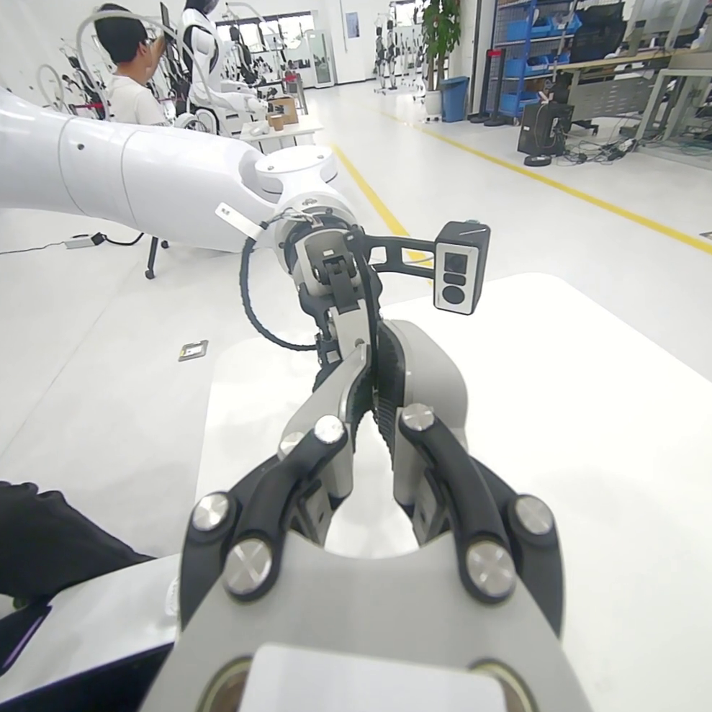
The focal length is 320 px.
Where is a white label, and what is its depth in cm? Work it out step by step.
Location: (300, 695)
Edge pixels: (244, 694), (502, 694)
Apparent size = 502 - 244 = 258 px
Physical size ≈ 3.6 cm
Distance = focal length · physical size / apparent size = 320 · 3.6 / 258 = 4.5 cm
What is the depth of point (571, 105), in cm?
298.0
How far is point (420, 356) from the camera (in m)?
0.11
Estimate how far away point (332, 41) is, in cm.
554.0
